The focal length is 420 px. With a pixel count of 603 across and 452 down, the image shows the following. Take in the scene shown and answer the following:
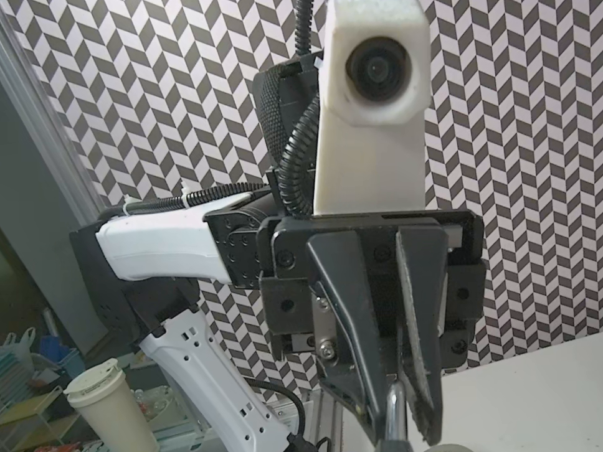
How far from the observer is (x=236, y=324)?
79.4cm

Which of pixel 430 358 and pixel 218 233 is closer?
pixel 430 358

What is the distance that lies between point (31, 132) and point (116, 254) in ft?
1.34

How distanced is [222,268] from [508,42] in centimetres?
56.8

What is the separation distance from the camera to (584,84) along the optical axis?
630 mm

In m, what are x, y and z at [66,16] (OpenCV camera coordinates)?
(-0.312, -0.262, 0.706)

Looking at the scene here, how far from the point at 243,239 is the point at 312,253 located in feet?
0.46

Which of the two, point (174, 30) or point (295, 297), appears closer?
point (295, 297)

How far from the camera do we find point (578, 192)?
66.9 centimetres

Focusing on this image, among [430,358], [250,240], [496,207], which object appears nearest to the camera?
[430,358]

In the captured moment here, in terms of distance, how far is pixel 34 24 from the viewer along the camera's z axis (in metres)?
0.71

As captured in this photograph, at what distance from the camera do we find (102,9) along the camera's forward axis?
696 mm

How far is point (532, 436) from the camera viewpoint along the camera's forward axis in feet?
1.72

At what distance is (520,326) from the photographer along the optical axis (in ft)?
2.42

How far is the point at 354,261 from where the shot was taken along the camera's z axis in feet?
0.49

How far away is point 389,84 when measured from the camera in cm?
15.0

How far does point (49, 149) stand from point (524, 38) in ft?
2.42

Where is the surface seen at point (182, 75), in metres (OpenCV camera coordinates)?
(-0.164, -0.201, 0.703)

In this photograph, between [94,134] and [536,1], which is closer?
[536,1]

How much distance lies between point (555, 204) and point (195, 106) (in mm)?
615

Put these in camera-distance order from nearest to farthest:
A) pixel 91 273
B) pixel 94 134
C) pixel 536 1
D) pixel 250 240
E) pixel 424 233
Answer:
pixel 424 233 → pixel 250 240 → pixel 91 273 → pixel 536 1 → pixel 94 134

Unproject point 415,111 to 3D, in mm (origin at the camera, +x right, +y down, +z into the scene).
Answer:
(42, -37, 151)

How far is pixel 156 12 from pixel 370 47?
0.62 m
